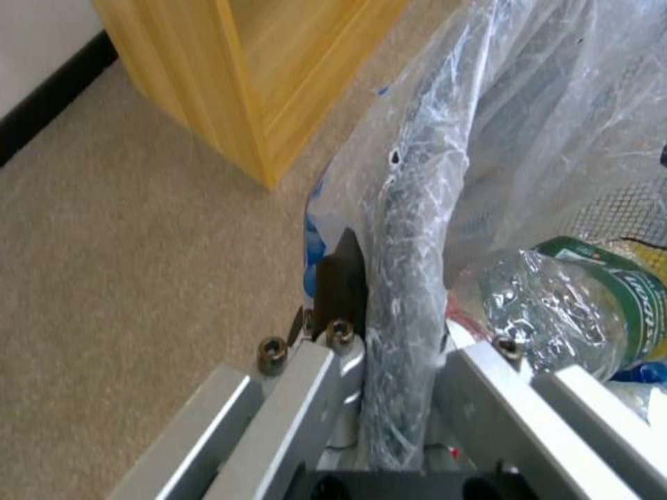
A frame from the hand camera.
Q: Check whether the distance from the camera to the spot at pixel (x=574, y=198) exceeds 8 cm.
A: Yes.
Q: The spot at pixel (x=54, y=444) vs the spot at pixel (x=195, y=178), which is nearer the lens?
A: The spot at pixel (x=54, y=444).
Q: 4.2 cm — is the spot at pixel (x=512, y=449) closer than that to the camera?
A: No.
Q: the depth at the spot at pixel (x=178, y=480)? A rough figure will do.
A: Approx. 6 cm.
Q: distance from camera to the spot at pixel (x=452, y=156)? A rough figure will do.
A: Approx. 10 cm.
